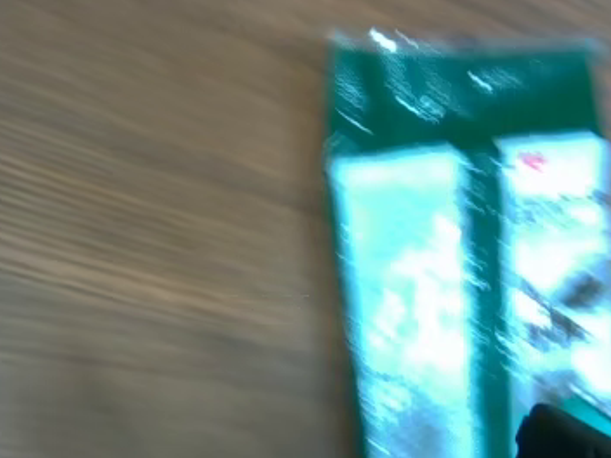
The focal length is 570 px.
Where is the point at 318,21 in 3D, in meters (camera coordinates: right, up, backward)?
(0.004, 0.077, -0.215)

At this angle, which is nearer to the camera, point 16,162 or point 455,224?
point 16,162

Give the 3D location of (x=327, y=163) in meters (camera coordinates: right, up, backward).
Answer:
(0.007, 0.024, -0.215)

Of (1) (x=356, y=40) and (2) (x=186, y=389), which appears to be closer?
(2) (x=186, y=389)

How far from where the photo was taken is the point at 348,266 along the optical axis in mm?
211

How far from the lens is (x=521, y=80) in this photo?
0.795 feet

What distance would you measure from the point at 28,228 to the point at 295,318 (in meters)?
0.100

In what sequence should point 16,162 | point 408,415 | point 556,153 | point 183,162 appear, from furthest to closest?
point 556,153 > point 408,415 > point 183,162 > point 16,162

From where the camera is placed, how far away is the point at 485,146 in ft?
0.761

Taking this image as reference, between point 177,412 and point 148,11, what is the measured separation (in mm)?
139

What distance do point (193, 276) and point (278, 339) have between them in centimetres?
4.0

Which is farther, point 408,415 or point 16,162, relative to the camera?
point 408,415

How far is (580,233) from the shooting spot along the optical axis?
249 mm

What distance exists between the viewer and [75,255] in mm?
178

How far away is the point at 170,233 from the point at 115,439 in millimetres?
73

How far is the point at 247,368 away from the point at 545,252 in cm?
13.1

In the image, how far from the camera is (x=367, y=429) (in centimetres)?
21.7

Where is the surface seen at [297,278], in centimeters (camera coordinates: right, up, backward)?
(-0.4, -1.9, -21.2)

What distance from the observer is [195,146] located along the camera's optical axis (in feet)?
0.638

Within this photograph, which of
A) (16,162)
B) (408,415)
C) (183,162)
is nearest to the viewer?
(16,162)

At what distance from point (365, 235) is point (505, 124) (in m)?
0.076

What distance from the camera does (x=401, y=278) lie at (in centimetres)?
21.7

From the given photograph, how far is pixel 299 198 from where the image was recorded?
212 mm
